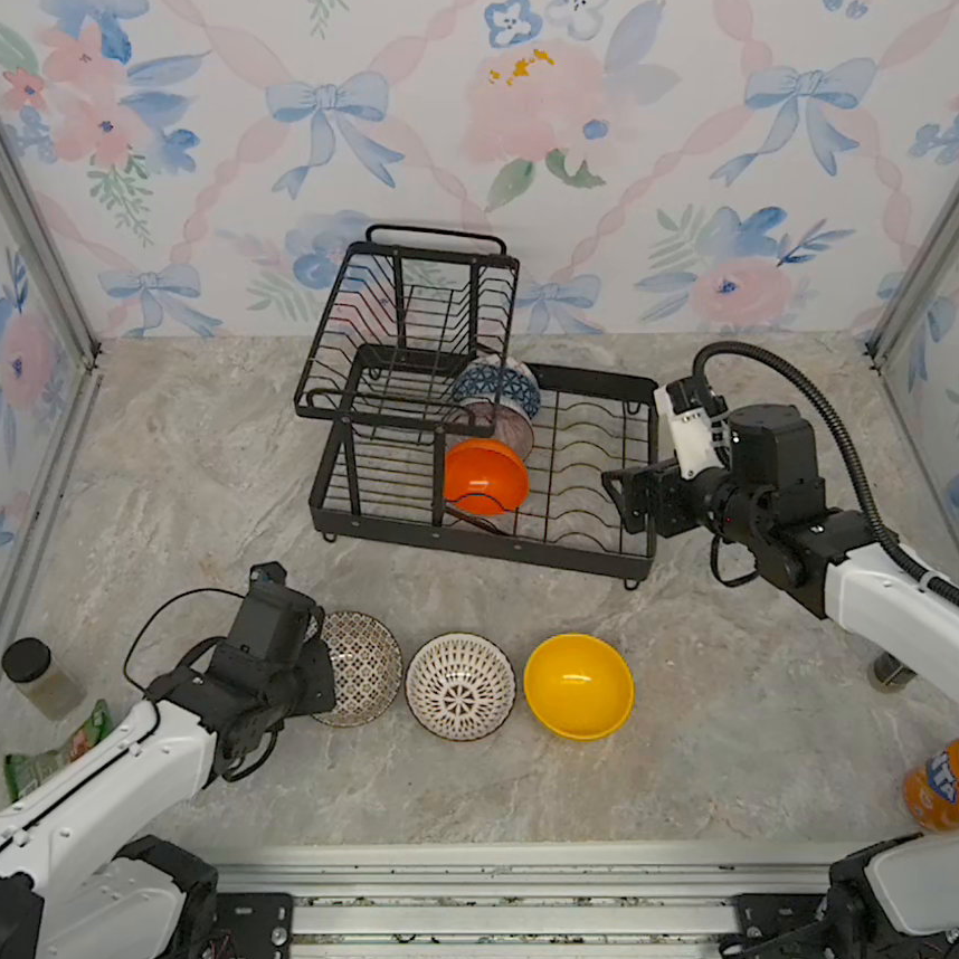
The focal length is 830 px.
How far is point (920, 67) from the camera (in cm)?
94.7
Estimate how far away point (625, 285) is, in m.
1.193
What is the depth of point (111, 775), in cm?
52.9
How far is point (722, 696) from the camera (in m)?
0.902
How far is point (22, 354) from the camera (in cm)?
110.2
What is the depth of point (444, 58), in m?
0.944
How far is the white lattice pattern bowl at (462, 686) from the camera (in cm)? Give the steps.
Actual size ≈ 11.2 cm
Edges: (462, 630), (462, 742)
Size in pixels = 742 − 630 = 112 px
Depth = focal length × actual size ÷ size in pixels = 830 × 11.2 ÷ 112 = 83.0 cm
